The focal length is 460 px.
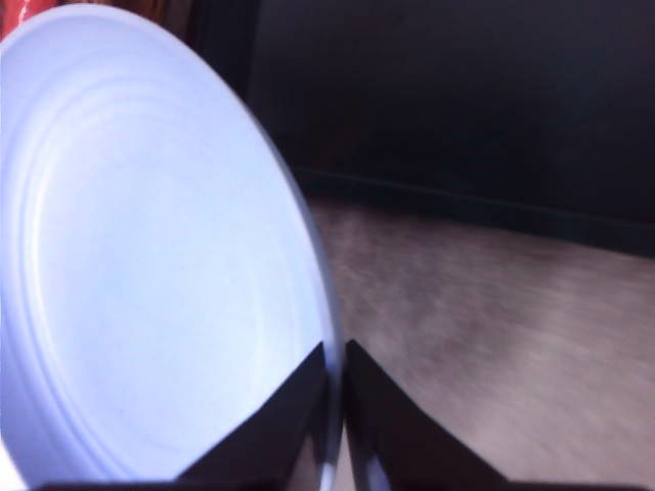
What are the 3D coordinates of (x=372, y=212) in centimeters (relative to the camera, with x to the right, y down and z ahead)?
(1.7, -1.5, 21.8)

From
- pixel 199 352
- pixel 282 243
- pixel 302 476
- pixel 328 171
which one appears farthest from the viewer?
pixel 328 171

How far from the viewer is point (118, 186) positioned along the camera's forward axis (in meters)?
0.168

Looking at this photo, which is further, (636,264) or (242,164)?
(636,264)

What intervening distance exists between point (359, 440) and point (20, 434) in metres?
0.171

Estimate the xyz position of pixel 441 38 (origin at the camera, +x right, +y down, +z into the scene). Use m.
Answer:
(0.047, -0.091, 0.204)

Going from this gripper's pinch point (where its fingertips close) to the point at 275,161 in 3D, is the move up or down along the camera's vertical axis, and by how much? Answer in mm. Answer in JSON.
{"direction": "up", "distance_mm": 48}

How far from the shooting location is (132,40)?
5.30 inches

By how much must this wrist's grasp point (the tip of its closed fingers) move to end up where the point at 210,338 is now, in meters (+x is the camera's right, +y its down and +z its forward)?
(-0.043, 0.002, 0.032)

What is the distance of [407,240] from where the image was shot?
207 millimetres

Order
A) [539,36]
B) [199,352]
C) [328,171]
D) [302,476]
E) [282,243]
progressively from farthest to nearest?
[328,171], [539,36], [199,352], [282,243], [302,476]

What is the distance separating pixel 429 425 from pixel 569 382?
116 millimetres

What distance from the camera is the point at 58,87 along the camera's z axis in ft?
0.520

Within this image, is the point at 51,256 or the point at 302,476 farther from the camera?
the point at 51,256

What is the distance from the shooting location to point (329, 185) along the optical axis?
228mm

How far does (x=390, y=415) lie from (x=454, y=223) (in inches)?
5.04

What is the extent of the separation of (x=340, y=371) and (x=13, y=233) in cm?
17.0

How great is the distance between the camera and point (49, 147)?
17.7cm

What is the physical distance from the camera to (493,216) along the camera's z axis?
18.5 cm

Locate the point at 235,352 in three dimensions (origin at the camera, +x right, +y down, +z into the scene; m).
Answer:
(-0.032, 0.035, 0.149)

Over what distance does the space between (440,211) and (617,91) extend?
0.076 m

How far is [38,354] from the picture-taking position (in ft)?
0.663

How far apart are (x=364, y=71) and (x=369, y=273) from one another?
9.8 cm

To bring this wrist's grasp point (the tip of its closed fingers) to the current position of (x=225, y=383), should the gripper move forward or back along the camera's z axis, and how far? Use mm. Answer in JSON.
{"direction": "forward", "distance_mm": 29}

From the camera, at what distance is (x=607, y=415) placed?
163 mm

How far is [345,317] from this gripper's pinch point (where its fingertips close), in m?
0.098
